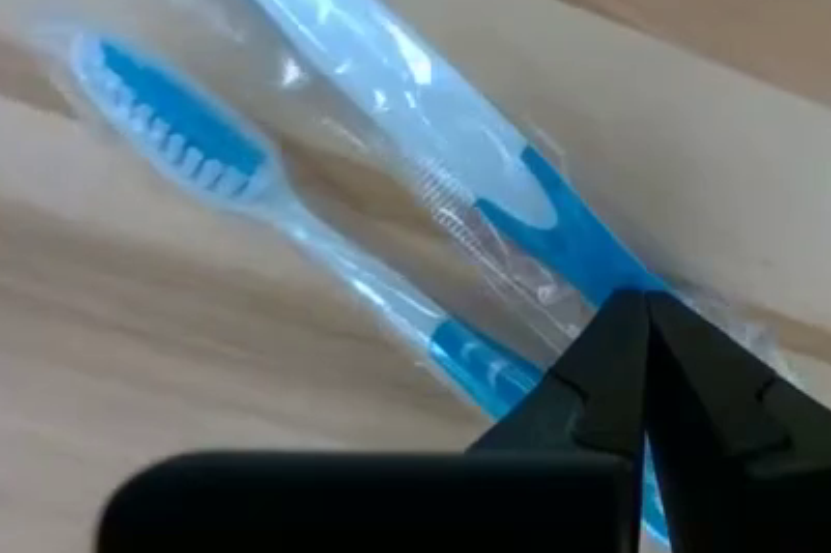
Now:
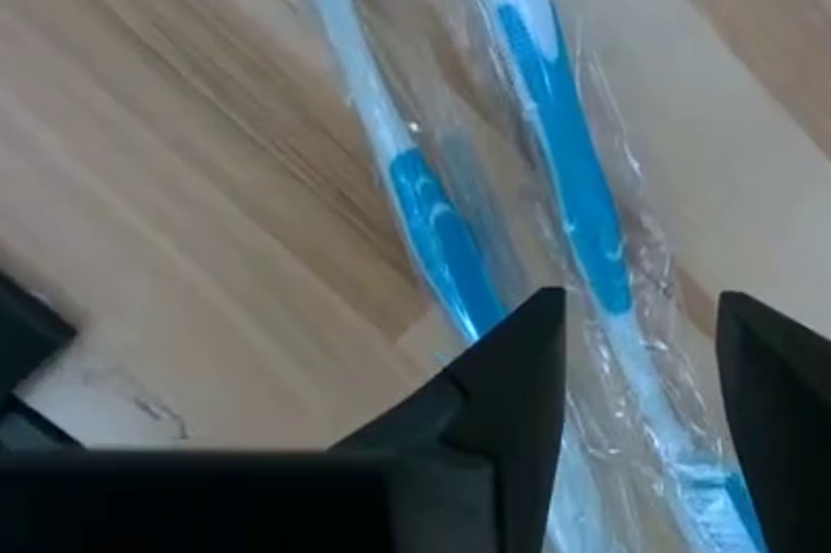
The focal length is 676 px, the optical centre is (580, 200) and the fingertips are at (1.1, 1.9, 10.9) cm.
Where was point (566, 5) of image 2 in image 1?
[525, 118]
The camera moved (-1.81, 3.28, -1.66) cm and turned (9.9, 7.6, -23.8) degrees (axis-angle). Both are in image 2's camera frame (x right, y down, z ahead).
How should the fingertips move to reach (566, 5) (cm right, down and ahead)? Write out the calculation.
Same point in image 1: (525, 118)
Lens distortion: small
Corrected for the turn = (525, 118) rotated by (-9.9, -7.6, 23.8) degrees = (451, 198)
Disparity in y = 198 - 5 = 193 px
Pixels from centre = 198 - 200 = -2 px
Depth = (focal length × move down - pixels from centre × move ahead) / disparity = (676 × 3.28 - (-2) × (-1.66)) / 193 = (2217.28 - 3.32) / 193 = 2213.96 / 193 = 11.5 cm
Right of the camera = (x - centre x) × depth / focal length = (566 - 580) × 11.5 / 676 = -0.2 cm
Down from the camera = (y - centre y) × depth / focal length = (5 - 200) × 11.5 / 676 = -3.3 cm
Offset = (right, down, depth) - fingertips = (-0.2, -3.3, 11.5) - (1.1, 1.9, 10.9) = (-1.3, -5.2, 0.6) cm
Is that point where the fingertips would close? no
